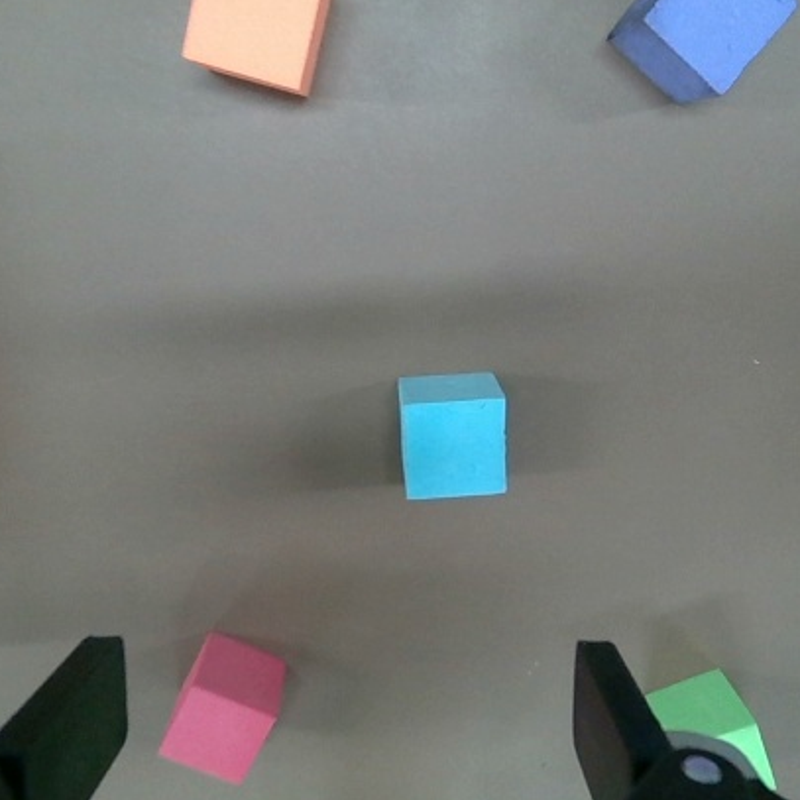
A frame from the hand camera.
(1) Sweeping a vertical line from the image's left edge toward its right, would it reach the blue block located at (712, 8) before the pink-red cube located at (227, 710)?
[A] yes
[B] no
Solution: [B]
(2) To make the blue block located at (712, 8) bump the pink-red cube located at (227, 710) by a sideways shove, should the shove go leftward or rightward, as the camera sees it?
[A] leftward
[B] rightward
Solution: [A]
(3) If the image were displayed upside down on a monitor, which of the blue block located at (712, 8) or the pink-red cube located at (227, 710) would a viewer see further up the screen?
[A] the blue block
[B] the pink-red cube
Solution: [B]
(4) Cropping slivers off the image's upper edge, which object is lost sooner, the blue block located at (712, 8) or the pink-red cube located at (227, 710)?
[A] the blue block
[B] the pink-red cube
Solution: [A]
